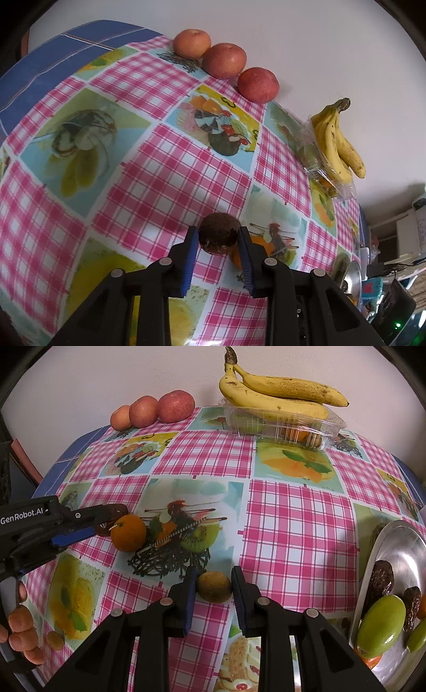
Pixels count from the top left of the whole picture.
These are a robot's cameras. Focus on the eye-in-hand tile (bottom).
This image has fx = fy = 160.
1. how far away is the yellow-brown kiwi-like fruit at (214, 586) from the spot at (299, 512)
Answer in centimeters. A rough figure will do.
10
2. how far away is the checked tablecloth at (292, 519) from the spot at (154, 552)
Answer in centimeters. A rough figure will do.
13
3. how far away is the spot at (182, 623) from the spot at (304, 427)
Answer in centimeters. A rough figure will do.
25
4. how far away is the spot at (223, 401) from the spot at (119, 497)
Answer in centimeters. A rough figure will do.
19
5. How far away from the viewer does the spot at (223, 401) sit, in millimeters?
175
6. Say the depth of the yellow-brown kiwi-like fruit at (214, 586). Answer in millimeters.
108
